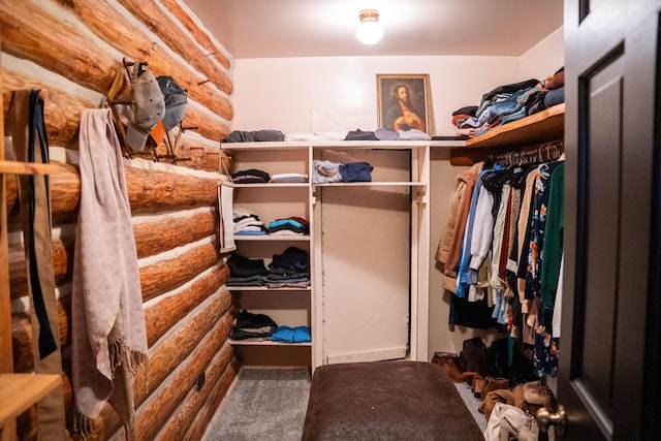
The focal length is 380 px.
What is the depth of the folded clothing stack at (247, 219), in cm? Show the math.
Endpoints: (234, 228), (266, 228)
Actual size ~ 25.6 cm
Size in pixels = 266 - 234 = 32 px
Distance = focal length * actual size / size in pixels = 380 * 25.6 / 32 = 304.0 cm
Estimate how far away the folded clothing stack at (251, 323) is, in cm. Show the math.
Endpoints: (232, 326), (278, 326)
Actual size ~ 36.1 cm
Size in pixels = 278 - 232 = 46 px
Distance = focal length * actual size / size in pixels = 380 * 36.1 / 46 = 298.2 cm
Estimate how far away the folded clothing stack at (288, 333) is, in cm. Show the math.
Endpoints: (270, 336), (311, 337)
Actual size ~ 31.9 cm
Size in pixels = sqrt((311 - 270)**2 + (337 - 336)**2) = 41 px
Distance = focal length * actual size / size in pixels = 380 * 31.9 / 41 = 295.7 cm
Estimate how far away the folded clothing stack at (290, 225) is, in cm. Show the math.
Endpoints: (267, 224), (309, 226)
Actual size ~ 32.5 cm
Size in pixels = sqrt((309 - 267)**2 + (226 - 224)**2) = 42 px
Distance = focal length * actual size / size in pixels = 380 * 32.5 / 42 = 294.0 cm
